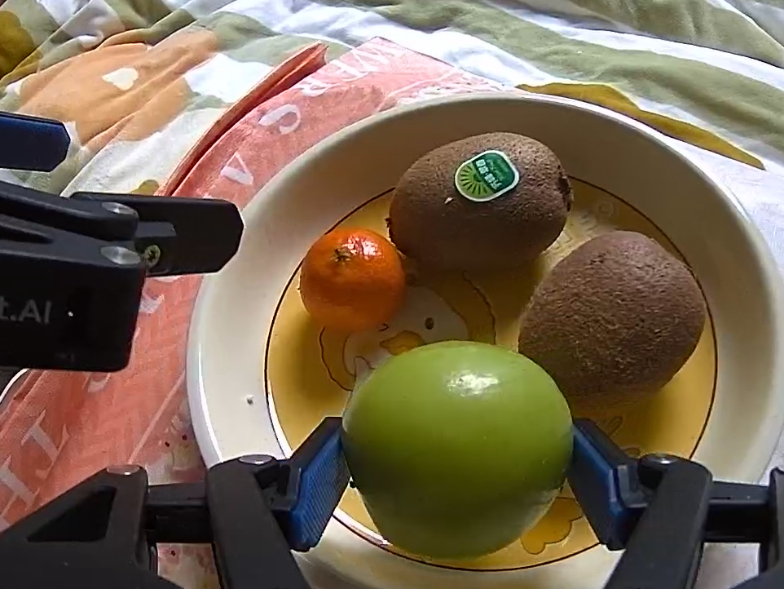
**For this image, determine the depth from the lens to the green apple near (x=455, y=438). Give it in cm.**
11.3 cm

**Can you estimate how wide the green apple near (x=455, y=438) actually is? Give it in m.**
0.047 m

